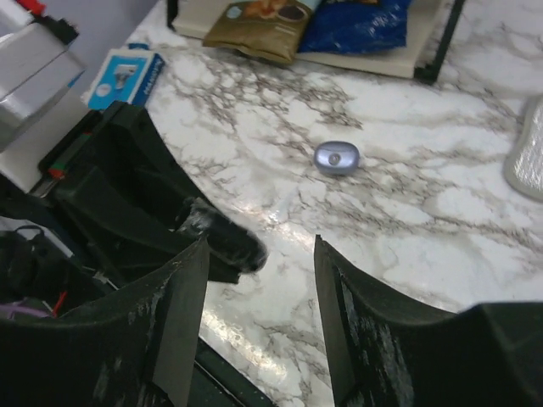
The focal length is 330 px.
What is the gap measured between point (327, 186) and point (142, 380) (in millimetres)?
422

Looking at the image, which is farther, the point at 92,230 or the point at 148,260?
the point at 148,260

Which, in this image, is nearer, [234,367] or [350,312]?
[350,312]

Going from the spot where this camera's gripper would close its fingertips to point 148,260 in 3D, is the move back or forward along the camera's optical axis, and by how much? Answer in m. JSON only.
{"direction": "forward", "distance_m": 0.066}

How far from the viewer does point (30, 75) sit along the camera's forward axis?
0.125m

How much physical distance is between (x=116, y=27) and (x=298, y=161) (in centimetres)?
52.3

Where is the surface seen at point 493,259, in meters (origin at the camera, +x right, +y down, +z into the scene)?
(0.262, 0.065, 0.393)

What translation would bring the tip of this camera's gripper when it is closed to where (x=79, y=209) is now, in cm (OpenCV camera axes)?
(-8.8, -1.8, 1.2)

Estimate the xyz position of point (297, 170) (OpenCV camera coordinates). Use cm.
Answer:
(3.5, -5.3, 49.9)

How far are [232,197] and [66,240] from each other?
0.327 metres

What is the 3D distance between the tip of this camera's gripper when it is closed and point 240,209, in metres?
0.356

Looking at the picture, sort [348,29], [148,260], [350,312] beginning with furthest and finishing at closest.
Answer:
[348,29]
[148,260]
[350,312]

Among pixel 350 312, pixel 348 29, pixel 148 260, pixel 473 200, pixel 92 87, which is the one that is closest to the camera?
pixel 350 312

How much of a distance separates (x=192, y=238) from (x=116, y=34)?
0.692 m

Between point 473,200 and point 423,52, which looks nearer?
point 473,200

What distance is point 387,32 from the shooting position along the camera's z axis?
1.435 feet

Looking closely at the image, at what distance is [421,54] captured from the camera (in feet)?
1.580

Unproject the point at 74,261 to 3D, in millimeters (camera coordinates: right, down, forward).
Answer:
(-323, 91, 535)

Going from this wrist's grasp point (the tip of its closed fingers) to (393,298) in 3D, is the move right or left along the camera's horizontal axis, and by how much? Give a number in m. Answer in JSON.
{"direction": "right", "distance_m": 0.036}

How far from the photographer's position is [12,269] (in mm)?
432

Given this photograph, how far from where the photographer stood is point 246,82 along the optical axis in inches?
22.88

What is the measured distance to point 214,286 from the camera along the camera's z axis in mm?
473

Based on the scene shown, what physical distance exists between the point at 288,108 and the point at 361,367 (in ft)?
1.657

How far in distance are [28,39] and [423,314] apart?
0.536ft

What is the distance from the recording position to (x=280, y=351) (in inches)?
16.56

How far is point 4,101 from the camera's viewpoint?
0.117 meters

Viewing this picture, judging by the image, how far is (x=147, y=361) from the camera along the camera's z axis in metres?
0.078
